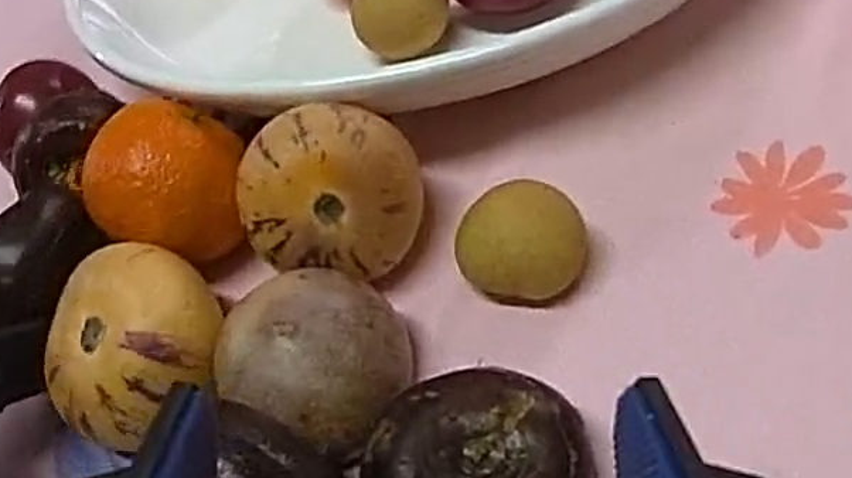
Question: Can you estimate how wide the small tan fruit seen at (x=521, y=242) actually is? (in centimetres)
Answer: roughly 2.8 centimeters

